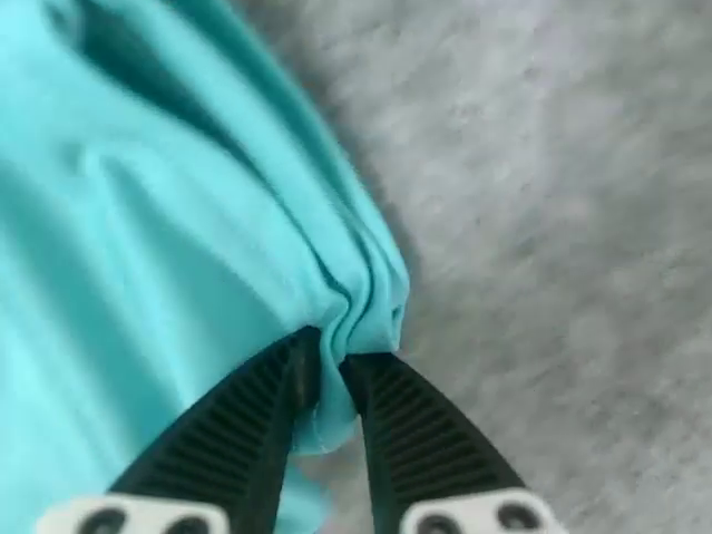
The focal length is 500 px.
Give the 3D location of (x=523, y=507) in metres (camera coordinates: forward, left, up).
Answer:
(0.074, -0.024, -0.035)

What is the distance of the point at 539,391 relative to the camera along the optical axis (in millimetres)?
144

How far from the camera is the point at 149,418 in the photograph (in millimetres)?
135

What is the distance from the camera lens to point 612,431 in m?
0.150

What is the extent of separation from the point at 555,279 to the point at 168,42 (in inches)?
4.17

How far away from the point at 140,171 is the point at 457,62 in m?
0.075

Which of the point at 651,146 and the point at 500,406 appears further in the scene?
the point at 500,406

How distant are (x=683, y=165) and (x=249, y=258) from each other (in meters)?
0.106

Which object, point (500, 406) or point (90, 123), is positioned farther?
point (500, 406)

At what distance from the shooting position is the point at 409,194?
121 millimetres

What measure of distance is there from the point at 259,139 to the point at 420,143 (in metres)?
0.037

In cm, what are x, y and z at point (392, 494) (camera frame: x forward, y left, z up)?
(8.3, -0.6, -3.7)

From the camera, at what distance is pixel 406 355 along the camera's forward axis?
0.451ft

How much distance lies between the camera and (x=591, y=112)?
0.374ft

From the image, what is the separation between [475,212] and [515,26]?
0.041 meters

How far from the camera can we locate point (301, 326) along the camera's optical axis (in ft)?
0.428

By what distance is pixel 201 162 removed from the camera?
4.54 inches

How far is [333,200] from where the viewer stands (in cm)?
11.7

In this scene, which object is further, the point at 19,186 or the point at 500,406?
the point at 500,406

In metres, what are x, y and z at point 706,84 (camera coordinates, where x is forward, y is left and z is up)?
(0.113, -0.078, 0.041)

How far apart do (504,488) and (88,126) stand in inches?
4.37
